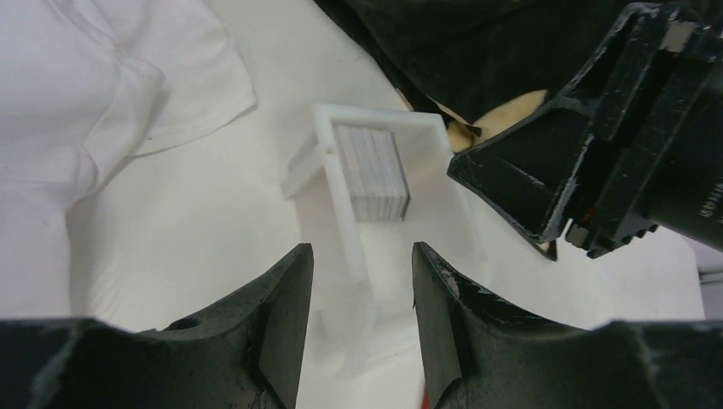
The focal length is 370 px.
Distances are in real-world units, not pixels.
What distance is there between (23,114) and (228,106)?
12.2 centimetres

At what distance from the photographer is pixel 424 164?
1.061ft

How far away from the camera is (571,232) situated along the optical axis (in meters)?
0.159

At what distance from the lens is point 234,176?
277mm

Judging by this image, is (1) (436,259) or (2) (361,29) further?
(2) (361,29)

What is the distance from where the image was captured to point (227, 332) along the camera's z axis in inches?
2.52

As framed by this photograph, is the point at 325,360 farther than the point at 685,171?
Yes

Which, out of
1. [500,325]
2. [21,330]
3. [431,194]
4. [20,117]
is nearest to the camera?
[21,330]

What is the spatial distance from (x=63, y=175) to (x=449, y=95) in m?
0.316

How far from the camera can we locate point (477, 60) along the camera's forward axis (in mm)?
341

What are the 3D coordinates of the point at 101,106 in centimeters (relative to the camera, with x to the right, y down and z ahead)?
(-15.6, -5.8, 21.3)

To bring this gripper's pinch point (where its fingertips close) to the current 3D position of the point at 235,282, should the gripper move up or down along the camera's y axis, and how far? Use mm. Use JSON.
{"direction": "down", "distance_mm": 34}

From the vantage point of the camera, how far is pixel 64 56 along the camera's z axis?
204 mm

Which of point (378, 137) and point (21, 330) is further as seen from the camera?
point (378, 137)

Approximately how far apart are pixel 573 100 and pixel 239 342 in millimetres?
160

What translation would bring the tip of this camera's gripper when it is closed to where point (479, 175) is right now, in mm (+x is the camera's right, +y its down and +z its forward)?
(65, -35, 57)

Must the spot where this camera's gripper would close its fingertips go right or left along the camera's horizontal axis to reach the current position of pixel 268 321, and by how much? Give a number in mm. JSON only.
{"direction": "left", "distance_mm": 19}

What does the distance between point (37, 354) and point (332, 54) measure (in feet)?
1.245

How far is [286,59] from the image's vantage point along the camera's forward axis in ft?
1.112

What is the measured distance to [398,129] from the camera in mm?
292

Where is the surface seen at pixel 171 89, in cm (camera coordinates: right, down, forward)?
(-14.3, -8.5, 26.7)

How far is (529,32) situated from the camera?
1.037 ft

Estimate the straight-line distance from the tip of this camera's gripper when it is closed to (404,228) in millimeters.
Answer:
202

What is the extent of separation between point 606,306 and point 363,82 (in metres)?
0.438

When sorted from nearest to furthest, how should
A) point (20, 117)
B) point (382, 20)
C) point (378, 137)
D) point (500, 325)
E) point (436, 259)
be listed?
point (500, 325) → point (436, 259) → point (20, 117) → point (378, 137) → point (382, 20)

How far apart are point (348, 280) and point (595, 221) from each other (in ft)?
0.436

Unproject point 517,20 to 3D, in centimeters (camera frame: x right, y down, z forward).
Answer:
(12.8, -16.0, 31.3)
